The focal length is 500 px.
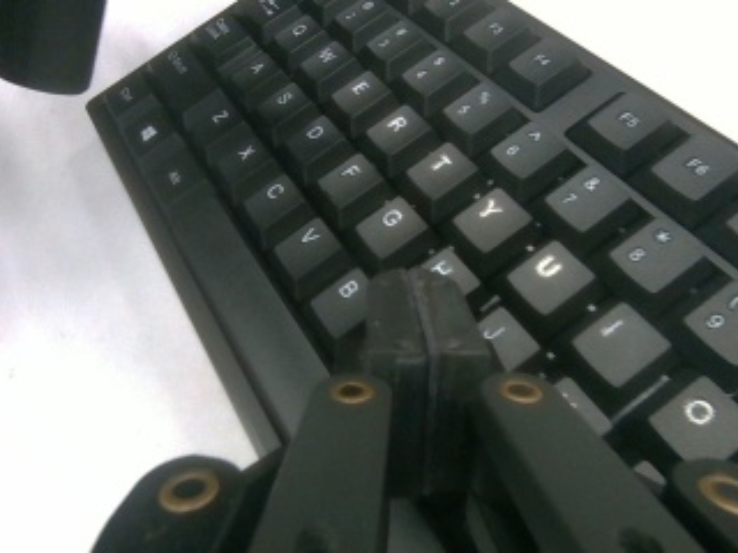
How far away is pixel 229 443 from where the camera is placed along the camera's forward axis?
0.417 feet

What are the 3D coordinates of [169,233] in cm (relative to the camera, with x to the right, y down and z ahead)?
(-5.7, -1.2, 14.3)

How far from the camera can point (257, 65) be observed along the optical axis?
159 millimetres

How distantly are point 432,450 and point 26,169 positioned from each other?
0.195m

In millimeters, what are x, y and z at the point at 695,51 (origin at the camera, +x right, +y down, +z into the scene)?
(99, -69, 153)

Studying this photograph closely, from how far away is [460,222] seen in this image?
0.117 m

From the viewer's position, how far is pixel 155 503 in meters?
0.052

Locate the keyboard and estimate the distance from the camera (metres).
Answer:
(593,231), 0.109 metres

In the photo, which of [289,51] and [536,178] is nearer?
[536,178]

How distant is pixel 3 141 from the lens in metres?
0.201

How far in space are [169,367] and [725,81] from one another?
0.180 meters

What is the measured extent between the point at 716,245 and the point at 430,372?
75 mm

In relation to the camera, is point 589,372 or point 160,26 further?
point 160,26

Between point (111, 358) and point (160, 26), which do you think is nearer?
point (111, 358)

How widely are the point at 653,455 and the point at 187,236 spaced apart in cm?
12.0

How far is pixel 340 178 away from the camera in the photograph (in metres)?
0.131

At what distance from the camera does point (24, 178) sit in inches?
7.43

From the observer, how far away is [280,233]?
130 millimetres
